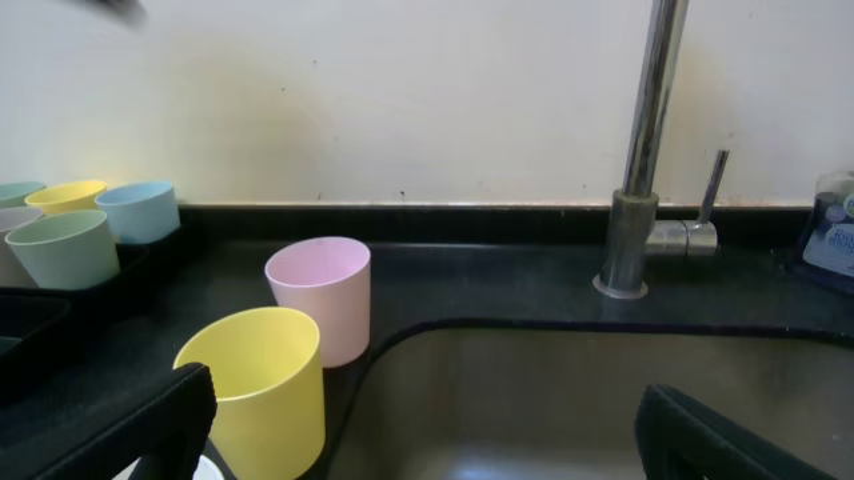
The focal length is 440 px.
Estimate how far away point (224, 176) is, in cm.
51.7
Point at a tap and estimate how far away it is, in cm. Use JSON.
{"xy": [642, 238], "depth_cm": 38.0}
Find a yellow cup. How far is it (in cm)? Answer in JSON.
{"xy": [70, 198], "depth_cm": 49.4}
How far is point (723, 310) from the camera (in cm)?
38.2
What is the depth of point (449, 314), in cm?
38.9
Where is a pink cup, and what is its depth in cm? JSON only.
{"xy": [318, 268], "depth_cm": 34.8}
